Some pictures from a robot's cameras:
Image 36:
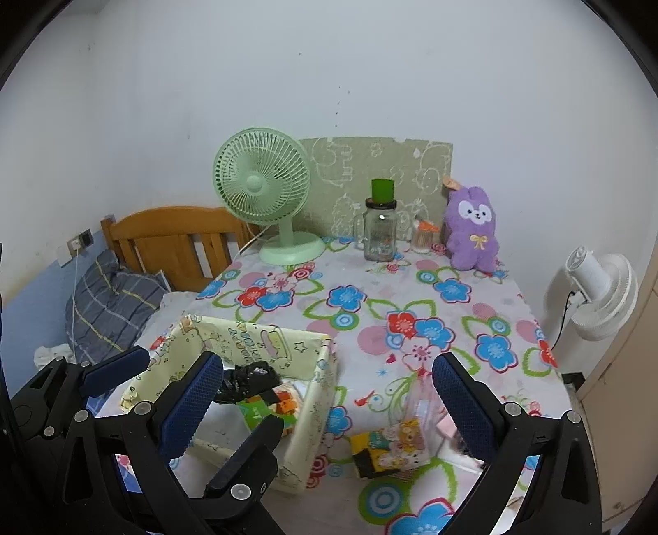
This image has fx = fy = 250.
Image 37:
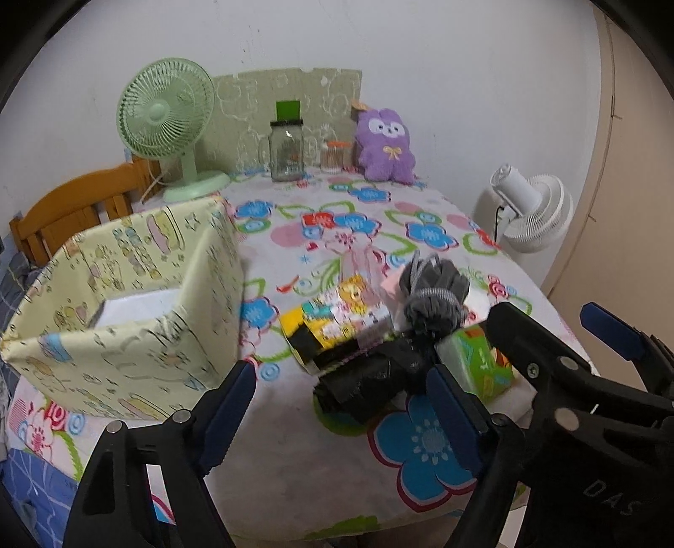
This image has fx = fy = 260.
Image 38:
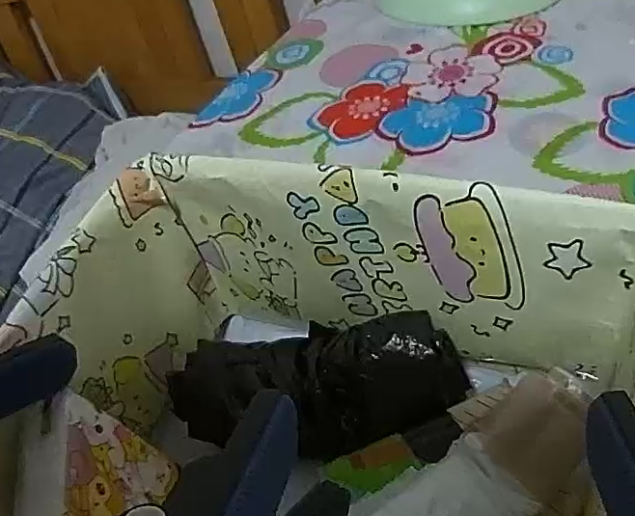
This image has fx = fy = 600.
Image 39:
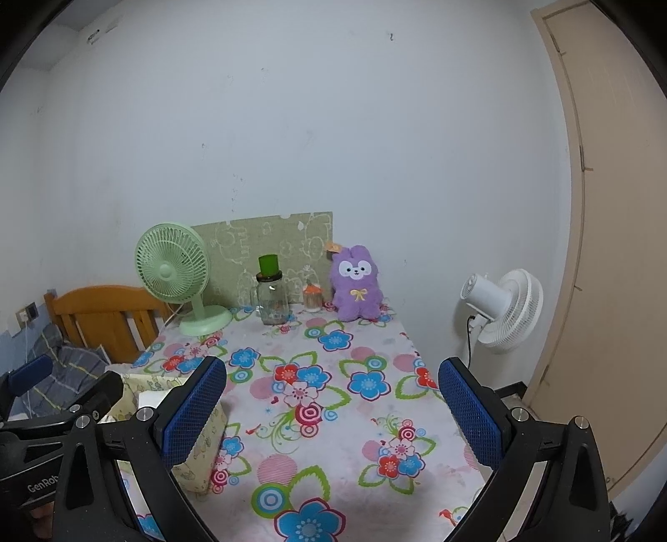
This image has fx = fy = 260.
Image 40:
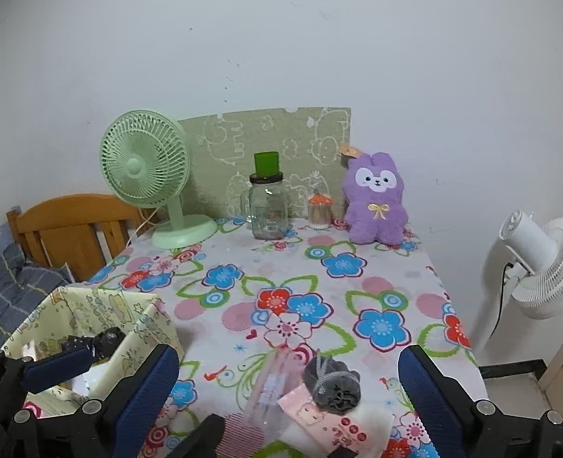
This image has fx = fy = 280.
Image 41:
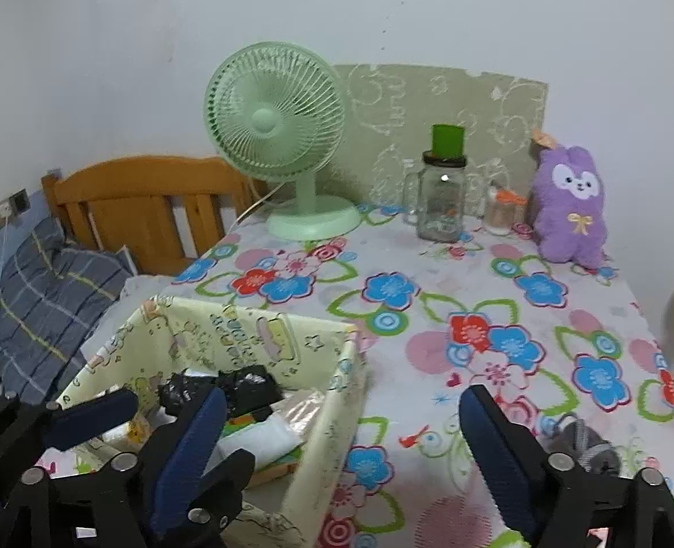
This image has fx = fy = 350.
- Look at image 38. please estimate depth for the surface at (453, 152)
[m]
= 0.337
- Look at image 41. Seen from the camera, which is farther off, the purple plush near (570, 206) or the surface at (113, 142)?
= surface at (113, 142)
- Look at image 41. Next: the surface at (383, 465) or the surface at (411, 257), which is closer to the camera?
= surface at (383, 465)
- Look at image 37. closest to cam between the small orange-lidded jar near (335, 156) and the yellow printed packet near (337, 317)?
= yellow printed packet
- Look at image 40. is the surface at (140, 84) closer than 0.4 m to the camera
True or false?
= False.
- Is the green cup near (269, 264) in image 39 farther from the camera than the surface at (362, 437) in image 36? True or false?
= True.
